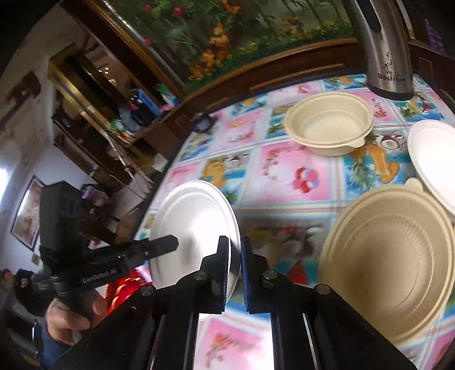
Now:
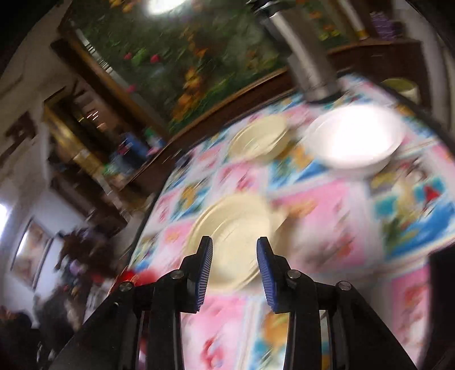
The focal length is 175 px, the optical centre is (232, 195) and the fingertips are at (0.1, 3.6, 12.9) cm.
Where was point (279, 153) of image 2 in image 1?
[355, 148]
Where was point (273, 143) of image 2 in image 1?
[359, 137]
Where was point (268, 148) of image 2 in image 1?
[352, 142]
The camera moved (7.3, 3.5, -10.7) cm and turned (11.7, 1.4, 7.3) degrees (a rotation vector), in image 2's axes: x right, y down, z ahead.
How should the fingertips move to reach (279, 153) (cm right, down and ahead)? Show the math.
Same point in image 1: (355, 148)
Lens distortion: too large to triangulate
Estimated depth ≈ 32.2 cm
Right of the camera ≈ 9.2 cm
Down from the camera ≈ -8.2 cm
Offset = (right, down, depth) - fingertips = (9.2, -8.2, 32.2) - (0.1, 3.6, 12.9) = (9.1, -11.8, 19.3) cm
Between the fingers? no
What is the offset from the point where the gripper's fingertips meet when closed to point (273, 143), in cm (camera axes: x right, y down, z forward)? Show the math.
Same point in image 1: (359, 137)
Lens distortion: too large to triangulate
Estimated depth ≈ 28.5 cm
Right of the camera ≈ 7.1 cm
Down from the camera ≈ -8.9 cm
Offset = (right, down, depth) - fingertips = (7.1, -8.9, 28.5) - (0.1, 3.6, 12.9) = (7.0, -12.5, 15.6) cm
Between the fingers? no
